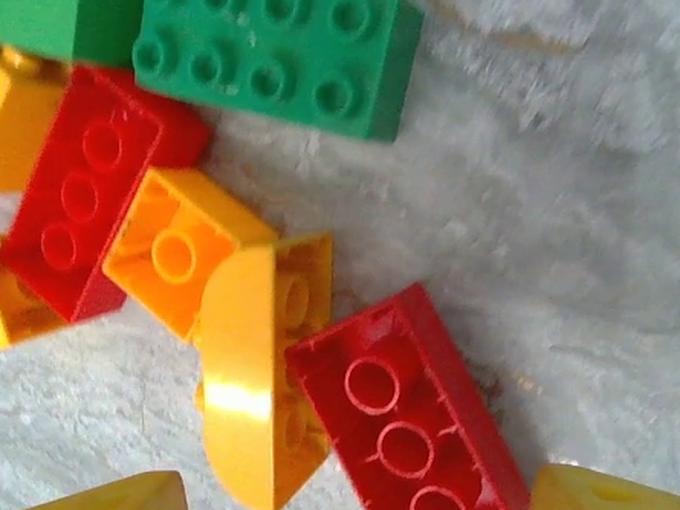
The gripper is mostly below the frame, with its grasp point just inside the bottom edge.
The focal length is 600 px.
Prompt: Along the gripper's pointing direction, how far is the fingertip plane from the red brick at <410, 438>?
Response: 39 mm.

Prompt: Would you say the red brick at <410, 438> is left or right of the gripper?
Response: Right.

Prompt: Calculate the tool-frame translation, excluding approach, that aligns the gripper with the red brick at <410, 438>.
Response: Right: 12 mm, down: 22 mm.

